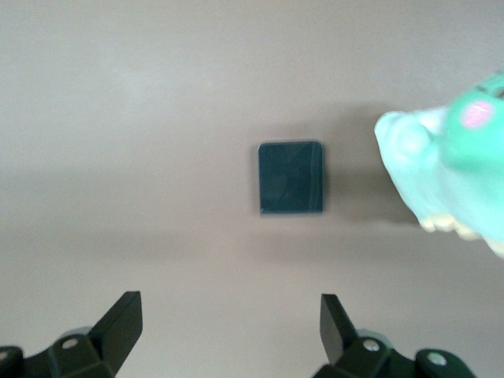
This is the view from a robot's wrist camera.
left or right for the plush seen at <450, 170>
=> right
In the picture from the camera on the wrist, what's the up/down difference between the phone seen at <291, 178> and the gripper's direction line, in millimeters? Use signs: + is up.
=> 52
In the approach direction, what's the distance between the fingertips and the plush seen at <450, 170>, in millimeters?
=> 57
How far does the phone seen at <291, 178> sit to either side of the jaws, in millimeters? Positive means right.
=> 55
